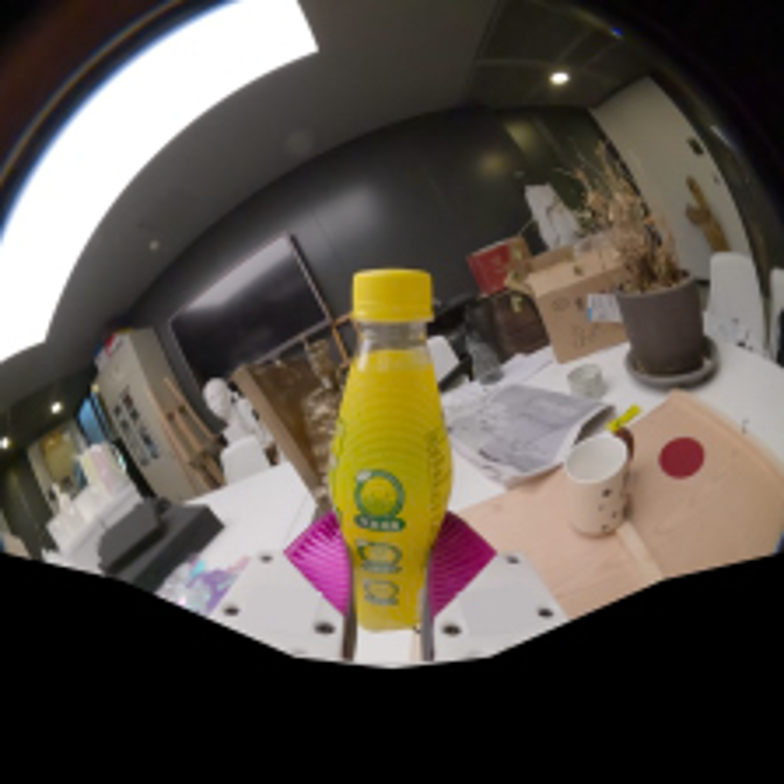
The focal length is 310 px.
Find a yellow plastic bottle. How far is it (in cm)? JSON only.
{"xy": [390, 456], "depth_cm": 9.7}
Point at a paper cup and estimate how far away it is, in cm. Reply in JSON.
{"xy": [600, 481], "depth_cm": 25.7}
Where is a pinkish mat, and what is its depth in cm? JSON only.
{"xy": [579, 526], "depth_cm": 30.0}
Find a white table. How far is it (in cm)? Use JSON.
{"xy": [264, 519], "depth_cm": 80.1}
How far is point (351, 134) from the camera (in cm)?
194.7
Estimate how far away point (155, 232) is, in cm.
163.4
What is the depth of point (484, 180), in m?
2.127
